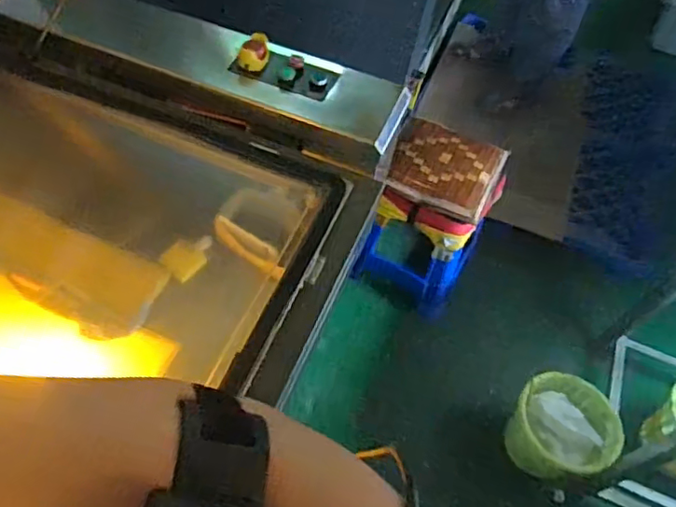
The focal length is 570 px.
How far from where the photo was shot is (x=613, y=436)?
1.635m

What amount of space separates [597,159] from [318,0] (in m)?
1.485

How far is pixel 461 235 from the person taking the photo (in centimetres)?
168.8

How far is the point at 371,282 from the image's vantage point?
189.5cm

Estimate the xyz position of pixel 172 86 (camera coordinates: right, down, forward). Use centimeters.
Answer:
(-31.7, -31.9, 104.5)

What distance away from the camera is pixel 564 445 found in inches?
65.09

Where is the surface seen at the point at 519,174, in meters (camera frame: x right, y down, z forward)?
(0.812, -0.366, 2.658)

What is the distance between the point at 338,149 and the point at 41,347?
0.601 m

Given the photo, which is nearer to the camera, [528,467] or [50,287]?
[50,287]

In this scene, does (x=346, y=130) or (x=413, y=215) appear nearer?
(x=346, y=130)

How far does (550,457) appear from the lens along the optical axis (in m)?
1.666

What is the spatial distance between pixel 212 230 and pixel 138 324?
232mm

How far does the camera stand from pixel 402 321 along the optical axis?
1907 mm

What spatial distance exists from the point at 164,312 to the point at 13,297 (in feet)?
0.885

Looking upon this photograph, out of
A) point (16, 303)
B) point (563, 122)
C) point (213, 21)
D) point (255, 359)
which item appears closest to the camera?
point (255, 359)

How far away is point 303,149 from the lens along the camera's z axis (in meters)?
1.004

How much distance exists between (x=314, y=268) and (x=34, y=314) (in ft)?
1.740

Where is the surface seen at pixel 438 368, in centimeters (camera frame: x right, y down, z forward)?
(32.8, 38.2, 196.7)

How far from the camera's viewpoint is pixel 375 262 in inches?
73.67

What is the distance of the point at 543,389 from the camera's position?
1696mm

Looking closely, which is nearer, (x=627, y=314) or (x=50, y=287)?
(x=50, y=287)

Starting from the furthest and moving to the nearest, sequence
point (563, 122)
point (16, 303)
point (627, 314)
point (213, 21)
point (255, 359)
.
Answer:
point (563, 122) > point (627, 314) > point (213, 21) > point (16, 303) > point (255, 359)

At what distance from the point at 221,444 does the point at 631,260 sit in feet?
6.535
